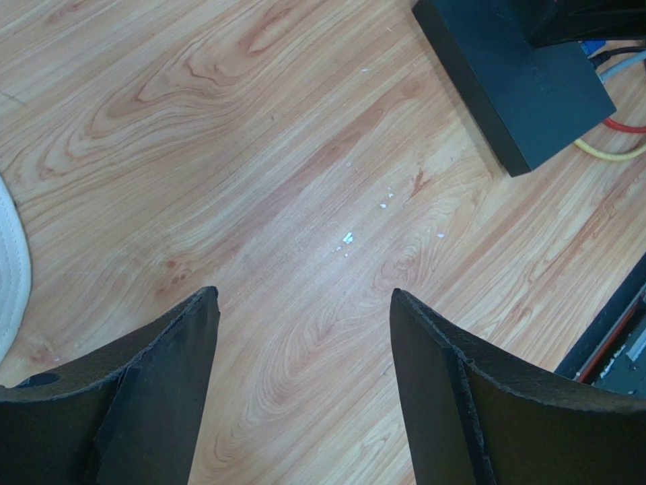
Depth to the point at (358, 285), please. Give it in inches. Approx. 12.8 inches
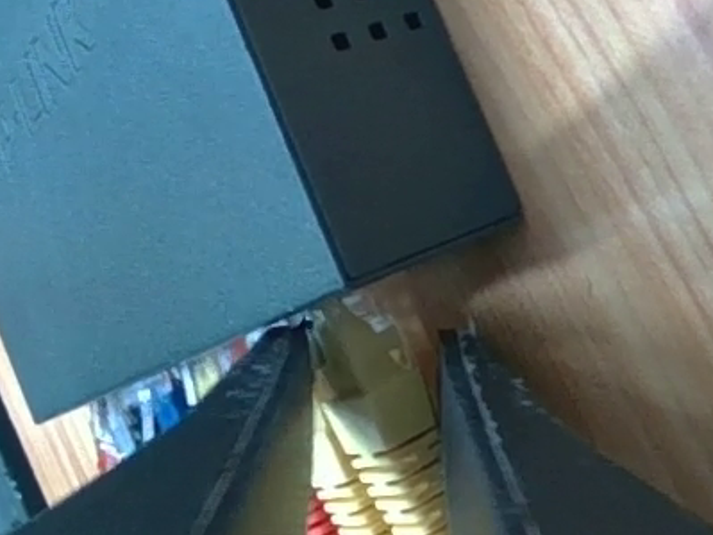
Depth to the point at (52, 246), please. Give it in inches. Approx. 8.0 inches
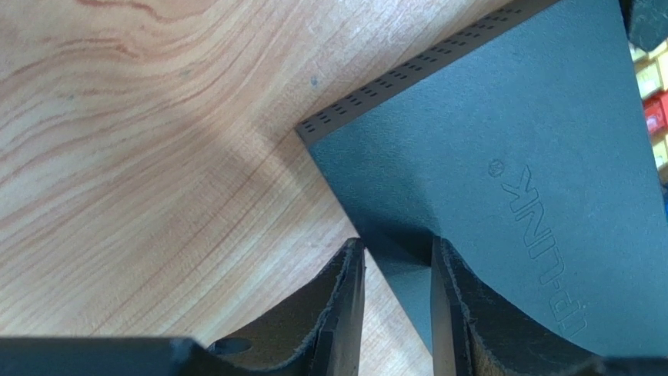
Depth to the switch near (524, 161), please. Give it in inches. Approx. 5.7 inches
